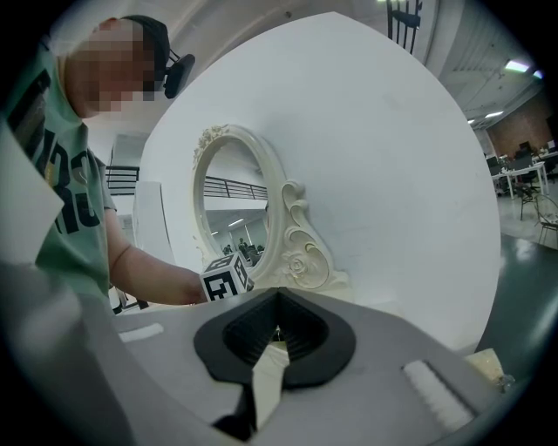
How much distance separates the camera from pixel [380, 268]?
[A] 15 cm [B] 30 cm
[B]
How far away from the viewer does pixel [348, 255] sit?
[A] 33 cm [B] 118 cm [C] 63 cm
[A]
Determine whether pixel [201, 265] or pixel [289, 282] is closer to the camera.
[A] pixel [289, 282] [B] pixel [201, 265]
[A]
Along the optical axis, what's the offset from pixel [370, 208] to pixel [272, 194]?
[A] 15 cm [B] 28 cm [C] 8 cm [D] 4 cm
[C]
What distance separates pixel [245, 155] from the camera?
[A] 12 cm [B] 6 cm [C] 46 cm [D] 24 cm
[C]
How far do you reckon pixel [380, 268] is from pixel [272, 194]?
[A] 162 cm [B] 77 cm [C] 37 cm [D] 17 cm
[C]
